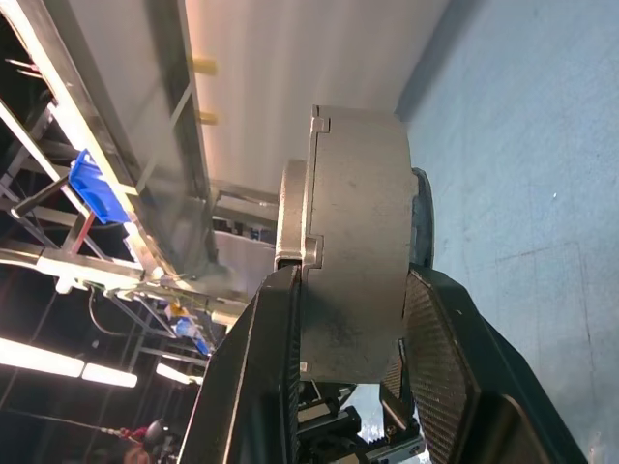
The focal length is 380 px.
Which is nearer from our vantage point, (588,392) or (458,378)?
(458,378)

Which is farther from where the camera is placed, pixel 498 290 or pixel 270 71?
pixel 270 71

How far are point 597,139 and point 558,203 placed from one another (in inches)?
2.14

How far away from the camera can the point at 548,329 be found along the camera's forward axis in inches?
11.52

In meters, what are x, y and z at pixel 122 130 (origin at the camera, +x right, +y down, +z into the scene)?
(-0.266, -0.151, 0.552)

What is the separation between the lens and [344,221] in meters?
0.09

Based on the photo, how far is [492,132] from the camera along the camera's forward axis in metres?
0.44

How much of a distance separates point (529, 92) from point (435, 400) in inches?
16.28

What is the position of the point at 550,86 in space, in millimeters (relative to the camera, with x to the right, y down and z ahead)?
(231, -138, 354)

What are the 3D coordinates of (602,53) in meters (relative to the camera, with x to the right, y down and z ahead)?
(0.236, -0.143, 0.300)

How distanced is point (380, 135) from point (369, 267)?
0.122 feet

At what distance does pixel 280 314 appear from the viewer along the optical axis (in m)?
0.07

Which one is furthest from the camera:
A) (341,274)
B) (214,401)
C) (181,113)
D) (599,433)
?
(181,113)

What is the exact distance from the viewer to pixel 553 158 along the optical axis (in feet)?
1.08

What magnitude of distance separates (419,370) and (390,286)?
0.066ft

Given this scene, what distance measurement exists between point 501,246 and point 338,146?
33.2 cm

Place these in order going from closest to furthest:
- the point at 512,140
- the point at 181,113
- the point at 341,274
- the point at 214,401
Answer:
the point at 214,401 → the point at 341,274 → the point at 512,140 → the point at 181,113

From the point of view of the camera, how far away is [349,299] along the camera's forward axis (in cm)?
9.2

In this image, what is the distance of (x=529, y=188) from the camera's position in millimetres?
352

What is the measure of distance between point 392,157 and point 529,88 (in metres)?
0.38

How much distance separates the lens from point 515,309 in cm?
33.4

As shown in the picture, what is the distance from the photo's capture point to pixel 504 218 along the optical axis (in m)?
0.38

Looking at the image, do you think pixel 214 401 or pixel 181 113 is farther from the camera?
pixel 181 113
